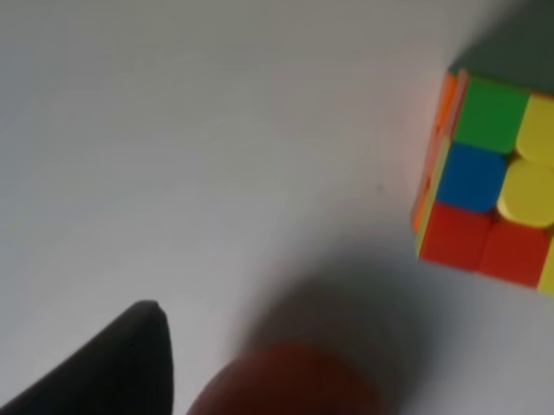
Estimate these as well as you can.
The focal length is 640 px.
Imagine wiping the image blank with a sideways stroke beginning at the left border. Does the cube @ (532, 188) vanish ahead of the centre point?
no

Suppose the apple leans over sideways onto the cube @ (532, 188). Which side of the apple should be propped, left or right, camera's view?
right

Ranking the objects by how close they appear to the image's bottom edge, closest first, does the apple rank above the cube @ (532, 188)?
yes

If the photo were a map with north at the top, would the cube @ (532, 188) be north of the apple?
yes

